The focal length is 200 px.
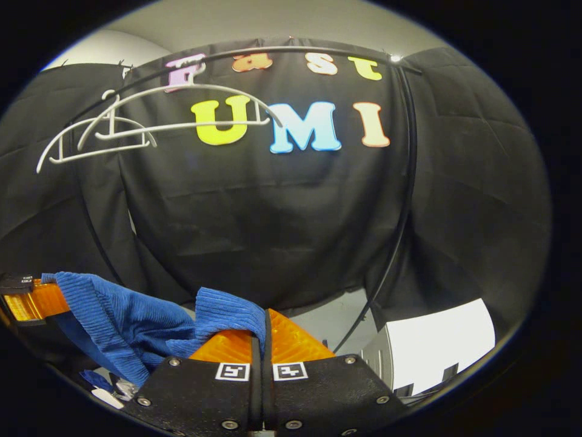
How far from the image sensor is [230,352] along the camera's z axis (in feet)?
0.24

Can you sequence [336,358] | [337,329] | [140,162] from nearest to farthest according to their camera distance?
1. [336,358]
2. [140,162]
3. [337,329]

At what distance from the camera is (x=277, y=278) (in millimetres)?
1162

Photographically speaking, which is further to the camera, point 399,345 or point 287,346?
point 399,345

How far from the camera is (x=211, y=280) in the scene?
43.74 inches

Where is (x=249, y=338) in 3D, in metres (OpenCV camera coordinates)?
(-0.021, 0.079, 0.091)

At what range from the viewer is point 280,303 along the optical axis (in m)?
1.24

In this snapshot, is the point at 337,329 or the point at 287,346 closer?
the point at 287,346

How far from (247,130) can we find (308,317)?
4.343ft

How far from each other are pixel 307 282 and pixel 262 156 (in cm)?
90.1

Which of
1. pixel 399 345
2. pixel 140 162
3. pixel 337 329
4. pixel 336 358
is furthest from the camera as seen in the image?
pixel 337 329

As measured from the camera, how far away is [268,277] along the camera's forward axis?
1.15 m

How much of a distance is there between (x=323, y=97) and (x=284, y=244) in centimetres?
94.9

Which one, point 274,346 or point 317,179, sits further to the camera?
point 317,179

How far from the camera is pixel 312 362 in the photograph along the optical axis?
0.06 metres

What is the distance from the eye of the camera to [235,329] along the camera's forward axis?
9.7 cm

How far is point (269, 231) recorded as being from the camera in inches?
40.86

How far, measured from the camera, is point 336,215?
1.05 m

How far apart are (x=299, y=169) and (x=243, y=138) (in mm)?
332

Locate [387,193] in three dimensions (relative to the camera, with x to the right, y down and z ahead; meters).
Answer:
(0.572, -0.168, 1.040)

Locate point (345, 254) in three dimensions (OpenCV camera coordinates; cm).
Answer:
(34.8, 25.1, 116.5)

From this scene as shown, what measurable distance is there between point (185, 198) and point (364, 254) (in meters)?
1.15

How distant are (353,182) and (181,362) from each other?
1049 mm
